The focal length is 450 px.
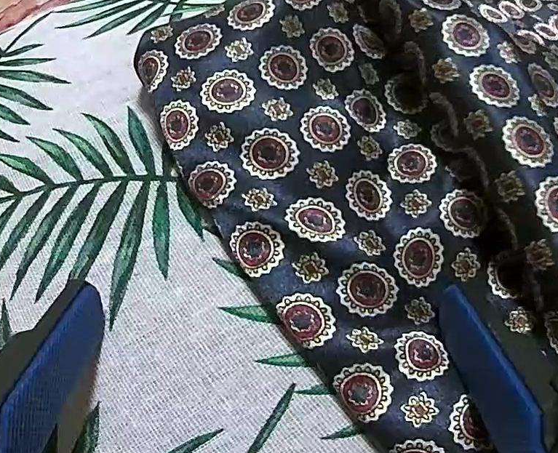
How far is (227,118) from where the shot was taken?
12.9cm

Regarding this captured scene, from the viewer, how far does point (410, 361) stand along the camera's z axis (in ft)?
0.34

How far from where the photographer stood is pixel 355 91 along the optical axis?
133 millimetres

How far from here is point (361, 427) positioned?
104 mm

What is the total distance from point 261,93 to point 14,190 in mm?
89

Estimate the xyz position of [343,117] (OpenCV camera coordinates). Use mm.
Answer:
(19, -32, 129)

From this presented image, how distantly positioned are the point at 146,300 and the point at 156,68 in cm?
7.3

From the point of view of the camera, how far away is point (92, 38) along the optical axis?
0.577 ft

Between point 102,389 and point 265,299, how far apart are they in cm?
5.0

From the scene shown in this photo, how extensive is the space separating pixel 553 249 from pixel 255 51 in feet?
0.34

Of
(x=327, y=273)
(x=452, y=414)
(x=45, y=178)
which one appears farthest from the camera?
(x=45, y=178)

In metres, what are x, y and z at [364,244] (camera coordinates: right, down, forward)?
(0.023, 0.005, 0.119)

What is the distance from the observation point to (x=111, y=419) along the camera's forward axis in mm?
102

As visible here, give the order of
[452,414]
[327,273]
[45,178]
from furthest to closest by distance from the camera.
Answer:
[45,178] → [327,273] → [452,414]

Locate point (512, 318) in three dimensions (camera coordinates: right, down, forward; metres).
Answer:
(0.063, 0.027, 0.109)

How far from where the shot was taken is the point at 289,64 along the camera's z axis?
13.0 cm

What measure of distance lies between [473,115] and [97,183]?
11.6 centimetres

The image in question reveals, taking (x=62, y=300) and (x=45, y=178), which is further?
(x=45, y=178)

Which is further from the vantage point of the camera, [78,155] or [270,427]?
[78,155]

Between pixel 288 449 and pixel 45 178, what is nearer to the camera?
pixel 288 449

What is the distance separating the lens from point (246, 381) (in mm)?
110

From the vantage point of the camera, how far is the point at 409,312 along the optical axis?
0.11 meters
